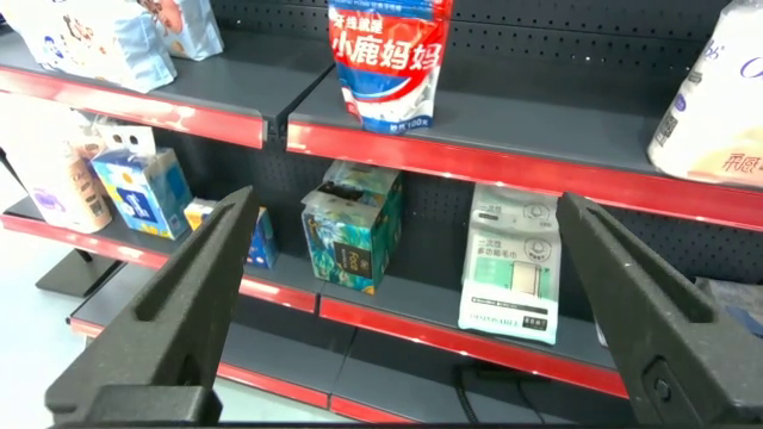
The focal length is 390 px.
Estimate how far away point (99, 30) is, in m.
0.50
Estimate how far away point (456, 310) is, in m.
0.74
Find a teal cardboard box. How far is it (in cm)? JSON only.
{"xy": [353, 207], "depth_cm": 66.0}
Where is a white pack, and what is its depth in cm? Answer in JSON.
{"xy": [513, 262], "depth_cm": 71.7}
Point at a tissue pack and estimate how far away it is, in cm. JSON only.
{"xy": [141, 178], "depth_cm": 75.2}
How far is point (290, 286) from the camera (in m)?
0.77
